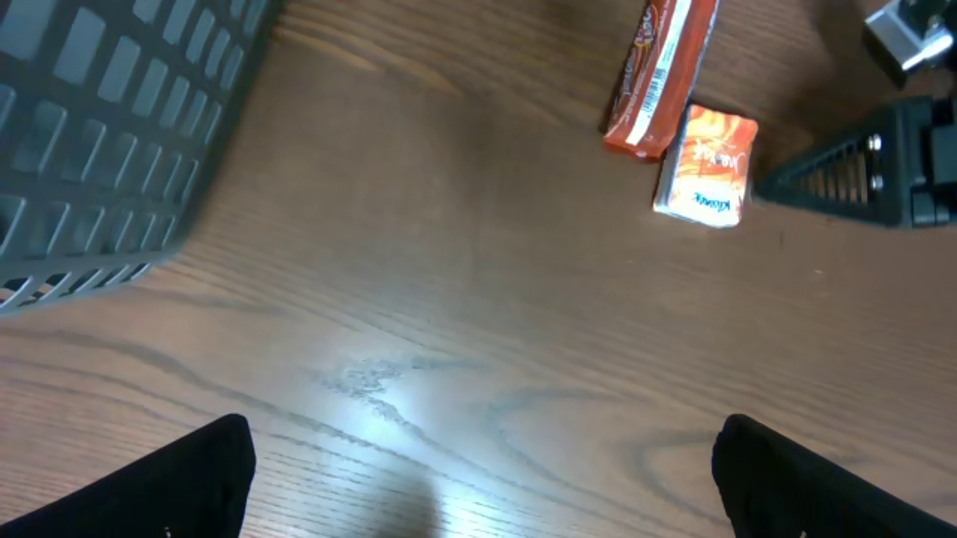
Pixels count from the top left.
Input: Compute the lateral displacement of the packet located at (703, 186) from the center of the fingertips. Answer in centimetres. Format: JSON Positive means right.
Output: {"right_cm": 15}
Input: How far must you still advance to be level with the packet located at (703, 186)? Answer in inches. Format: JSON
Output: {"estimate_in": 10}
